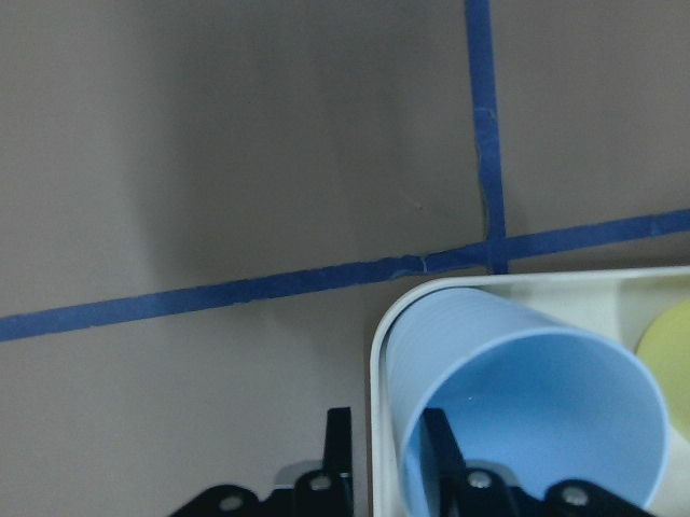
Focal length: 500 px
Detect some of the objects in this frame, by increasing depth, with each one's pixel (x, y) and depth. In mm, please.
blue tape: [170, 303], 200 mm
blue tape: [490, 159], 202 mm
white plastic bin: [619, 305], 216 mm

